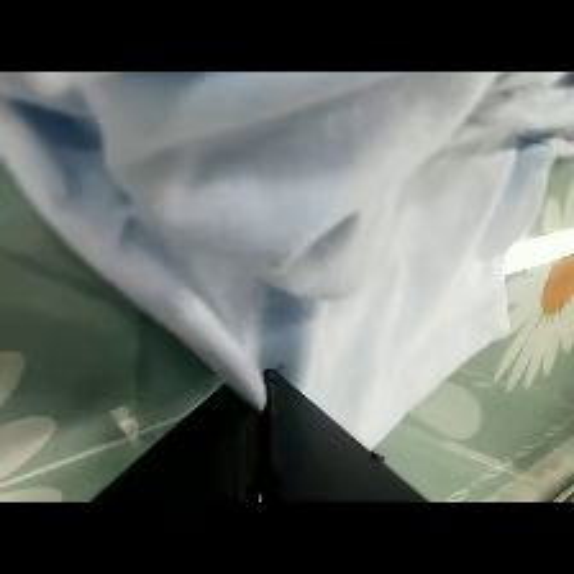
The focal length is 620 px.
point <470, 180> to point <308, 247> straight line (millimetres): 79
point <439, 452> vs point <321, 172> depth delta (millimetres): 118
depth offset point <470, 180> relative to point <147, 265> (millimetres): 75
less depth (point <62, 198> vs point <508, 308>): point <62, 198>
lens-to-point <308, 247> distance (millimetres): 178
